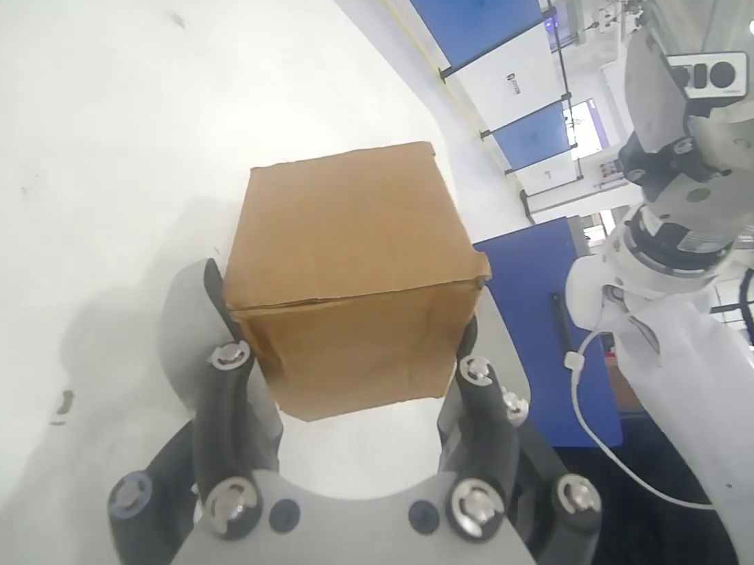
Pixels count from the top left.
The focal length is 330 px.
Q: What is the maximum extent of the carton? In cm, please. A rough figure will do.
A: 11 cm
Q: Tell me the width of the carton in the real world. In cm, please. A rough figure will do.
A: 8 cm
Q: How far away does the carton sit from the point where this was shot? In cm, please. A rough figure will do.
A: 10 cm
